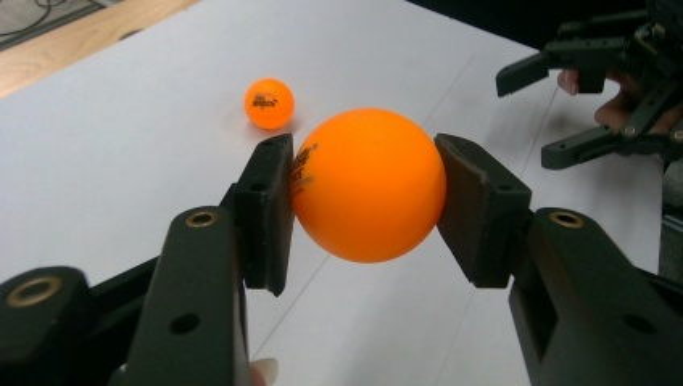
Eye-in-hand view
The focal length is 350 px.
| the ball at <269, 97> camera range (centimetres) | 26.5 |
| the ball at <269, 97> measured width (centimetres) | 3.8 |
